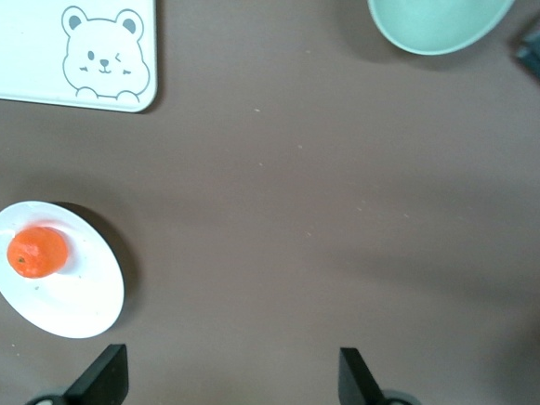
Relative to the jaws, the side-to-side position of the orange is 11.4 inches to the left.
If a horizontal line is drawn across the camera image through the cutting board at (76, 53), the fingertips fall below it.
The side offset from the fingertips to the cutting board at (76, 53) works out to 8.2 inches to the left.
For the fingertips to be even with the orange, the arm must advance 12.9 inches.
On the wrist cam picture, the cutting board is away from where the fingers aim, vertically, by 9.2 inches up.
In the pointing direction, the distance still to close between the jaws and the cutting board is 11.8 inches.
